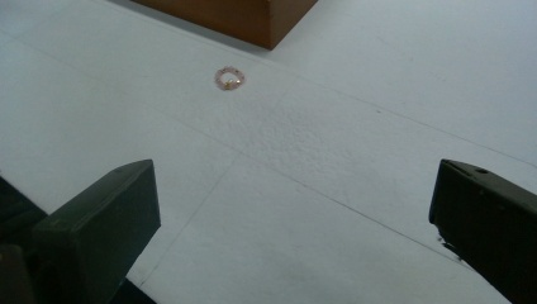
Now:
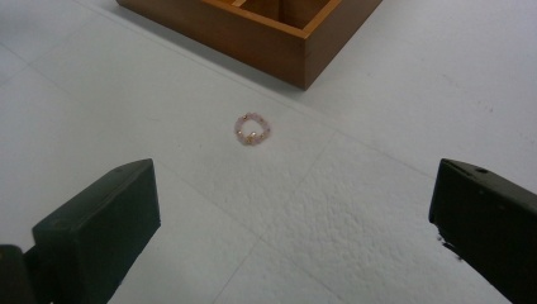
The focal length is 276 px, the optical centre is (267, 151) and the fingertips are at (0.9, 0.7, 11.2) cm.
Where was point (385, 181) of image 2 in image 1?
[336, 108]
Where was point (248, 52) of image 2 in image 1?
[223, 21]
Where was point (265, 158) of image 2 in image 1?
[241, 98]
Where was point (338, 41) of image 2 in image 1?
[296, 12]
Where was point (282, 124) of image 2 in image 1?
[253, 74]
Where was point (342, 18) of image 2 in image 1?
out of view
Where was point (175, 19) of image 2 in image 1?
out of view
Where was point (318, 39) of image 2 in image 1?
[281, 4]
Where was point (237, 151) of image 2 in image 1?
[217, 94]
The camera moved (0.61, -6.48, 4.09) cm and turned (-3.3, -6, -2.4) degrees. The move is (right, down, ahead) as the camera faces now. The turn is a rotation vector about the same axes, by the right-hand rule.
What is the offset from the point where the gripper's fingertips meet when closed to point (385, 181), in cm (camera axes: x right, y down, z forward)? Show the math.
In image 1: (336, 108)
Lens distortion: small
Without the rotation = (336, 108) rotated by (3.3, 6, 2.4) degrees = (371, 94)
Disparity in y = 94 - 181 = -87 px
Pixels from centre = 94 - 151 = -57 px
Depth = (focal length * move down - pixels from centre * move ahead) / disparity = (276 * (-6.48) - (-57) * 4.09) / (-87) = (-1788.48 - (-233.13)) / (-87) = -1555.35 / (-87) = 17.9 cm
Right of the camera = (x - centre x) * depth / focal length = (385 - 267) * 17.9 / 276 = 7.7 cm
Down from the camera = (y - centre y) * depth / focal length = (181 - 151) * 17.9 / 276 = 1.9 cm
Offset = (right, down, depth) - fingertips = (7.7, 1.9, 17.9) - (0.9, 0.7, 11.2) = (6.8, 1.2, 6.7) cm
Between the fingers? no
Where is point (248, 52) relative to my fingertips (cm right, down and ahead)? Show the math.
In image 1: (223, 21)
Lens distortion: small
Without the rotation = (223, 21) rotated by (3.3, 6, 2.4) degrees = (257, 1)
Disparity in y = 1 - 52 = -51 px
Pixels from centre = 1 - 151 = -150 px
Depth = (focal length * move down - pixels from centre * move ahead) / disparity = (276 * (-6.48) - (-150) * 4.09) / (-51) = (-1788.48 - (-613.5)) / (-51) = -1174.98 / (-51) = 23.0 cm
Right of the camera = (x - centre x) * depth / focal length = (248 - 267) * 23.0 / 276 = -1.6 cm
Down from the camera = (y - centre y) * depth / focal length = (52 - 151) * 23.0 / 276 = -8.2 cm
Offset = (right, down, depth) - fingertips = (-1.6, -8.2, 23.0) - (0.9, 0.7, 11.2) = (-2.5, -8.9, 11.8) cm
Between the fingers? no
